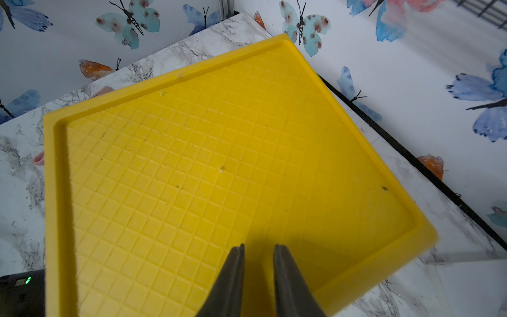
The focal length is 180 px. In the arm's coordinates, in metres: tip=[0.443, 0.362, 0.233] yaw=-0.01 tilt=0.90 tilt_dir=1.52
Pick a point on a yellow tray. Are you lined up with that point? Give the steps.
Yellow tray: pixel (220, 155)
Spot straight below the gripper: (255, 257)
Error right in the picture: about -0.026 m
Error up in the picture: about 0.061 m
Picture right, in the arm's axes = (cos(yaw), sin(yaw)) = (cos(-0.01), sin(-0.01)) = (1.000, -0.010)
Picture up, in the arm's axes = (-sin(yaw), cos(yaw)) = (0.010, 1.000)
Move = error right * picture right + error up * picture up = -0.026 * (1.000, -0.010) + 0.061 * (0.010, 1.000) = (-0.025, 0.061) m
Target = tip + move = (0.443, 0.362) + (-0.025, 0.061) = (0.418, 0.423) m
Length of the move = sqrt((-0.025)^2 + 0.061^2) = 0.066 m
Lined up (within 0.02 m)? 0.066 >= 0.02, so no
